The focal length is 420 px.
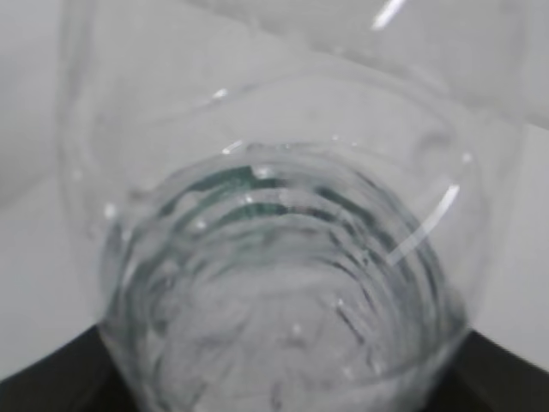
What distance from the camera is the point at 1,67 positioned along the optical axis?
349 millimetres

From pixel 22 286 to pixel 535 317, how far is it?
0.949ft

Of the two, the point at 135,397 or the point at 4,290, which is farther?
the point at 4,290

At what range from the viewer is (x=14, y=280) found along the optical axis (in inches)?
8.84

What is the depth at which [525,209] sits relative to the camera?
1.031 feet

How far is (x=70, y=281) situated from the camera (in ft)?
0.749

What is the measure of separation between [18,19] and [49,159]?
206 mm

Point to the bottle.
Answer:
(283, 258)

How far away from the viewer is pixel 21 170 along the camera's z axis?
0.910ft

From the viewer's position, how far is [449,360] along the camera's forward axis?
73 mm

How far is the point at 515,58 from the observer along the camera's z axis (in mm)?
372

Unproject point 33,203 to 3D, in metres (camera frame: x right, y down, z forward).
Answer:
(-0.149, 0.008, 0.260)

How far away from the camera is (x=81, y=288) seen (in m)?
0.227

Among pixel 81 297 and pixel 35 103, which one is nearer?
pixel 81 297

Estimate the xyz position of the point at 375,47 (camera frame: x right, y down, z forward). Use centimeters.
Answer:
(9.0, -13.0, 38.5)

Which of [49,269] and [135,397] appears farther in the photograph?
[49,269]

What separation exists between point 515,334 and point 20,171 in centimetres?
31.9

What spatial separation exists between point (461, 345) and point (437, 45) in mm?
357
